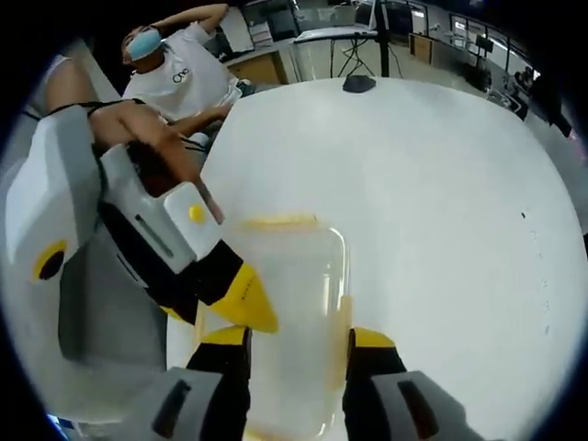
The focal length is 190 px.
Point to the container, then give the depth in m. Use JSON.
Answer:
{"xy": [289, 312], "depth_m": 0.191}

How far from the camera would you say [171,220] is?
6.3 centimetres

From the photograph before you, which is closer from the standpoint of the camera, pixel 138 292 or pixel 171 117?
pixel 138 292

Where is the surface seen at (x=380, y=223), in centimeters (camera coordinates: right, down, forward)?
(9.9, -1.2, 21.0)

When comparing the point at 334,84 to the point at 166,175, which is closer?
the point at 166,175

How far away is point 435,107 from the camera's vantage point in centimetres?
29.2

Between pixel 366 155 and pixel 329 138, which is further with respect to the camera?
pixel 329 138

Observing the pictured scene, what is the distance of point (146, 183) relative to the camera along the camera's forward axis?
6.5 centimetres

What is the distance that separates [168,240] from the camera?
66mm

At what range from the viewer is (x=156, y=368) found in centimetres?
17.4

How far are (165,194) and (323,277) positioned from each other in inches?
6.70

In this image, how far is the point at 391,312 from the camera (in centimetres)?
16.7

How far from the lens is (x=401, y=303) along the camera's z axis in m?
0.168

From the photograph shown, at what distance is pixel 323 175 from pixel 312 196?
0.039m

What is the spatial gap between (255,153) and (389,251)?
26.0cm

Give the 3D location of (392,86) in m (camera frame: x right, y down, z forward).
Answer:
(0.255, -0.387, 0.351)

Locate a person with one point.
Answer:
(179, 69)

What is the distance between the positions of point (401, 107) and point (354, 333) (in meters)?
0.429

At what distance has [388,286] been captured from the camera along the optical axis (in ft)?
0.589
